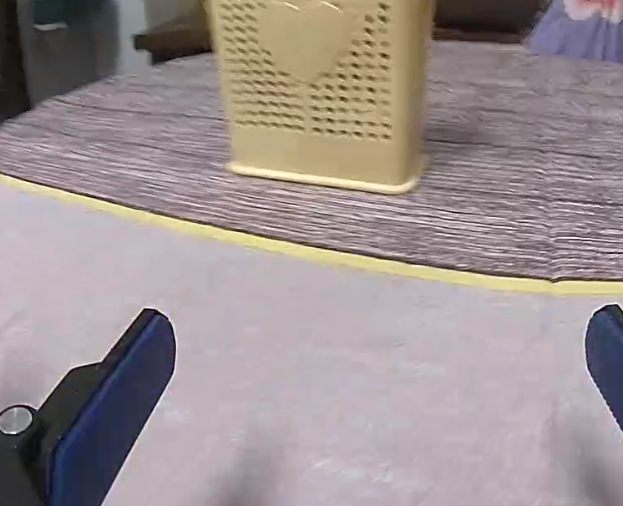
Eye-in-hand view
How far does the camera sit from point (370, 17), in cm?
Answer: Its depth is about 26.2 cm.
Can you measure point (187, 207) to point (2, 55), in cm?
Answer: It comes to 87.0 cm.
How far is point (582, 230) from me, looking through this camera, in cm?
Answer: 26.2 cm, roughly.
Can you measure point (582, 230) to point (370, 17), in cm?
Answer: I get 17.1 cm.
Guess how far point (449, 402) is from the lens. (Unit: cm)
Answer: Depth: 18.0 cm.
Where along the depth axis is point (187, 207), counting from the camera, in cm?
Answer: It's roughly 32.2 cm from the lens.
